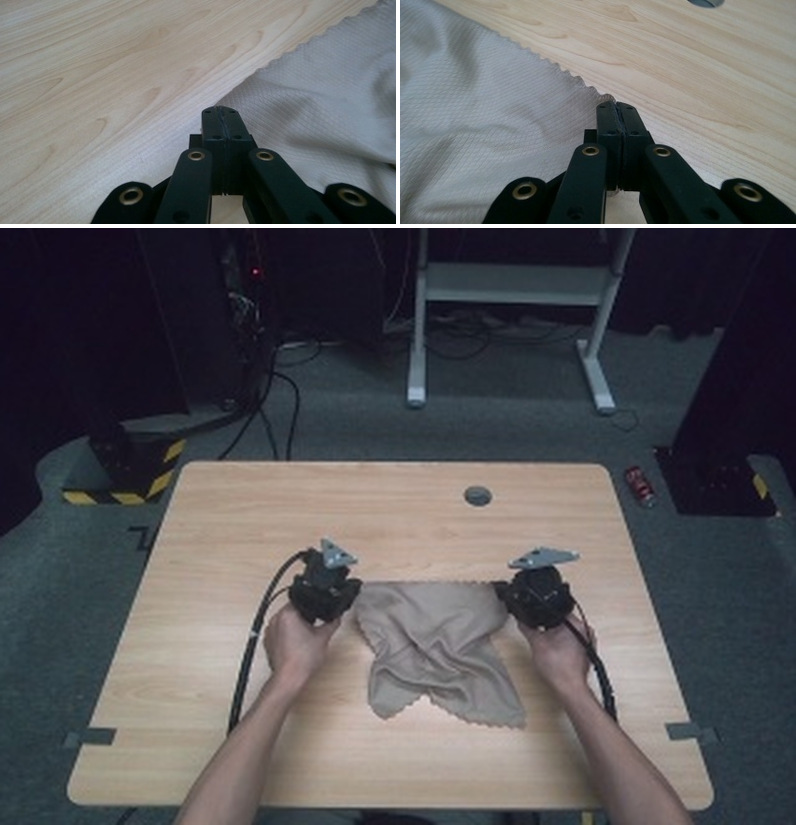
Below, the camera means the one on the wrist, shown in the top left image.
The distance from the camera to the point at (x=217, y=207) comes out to 0.131 meters.
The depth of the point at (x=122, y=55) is 0.195 meters.
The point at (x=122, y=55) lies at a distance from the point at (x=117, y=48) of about 0.012 meters.
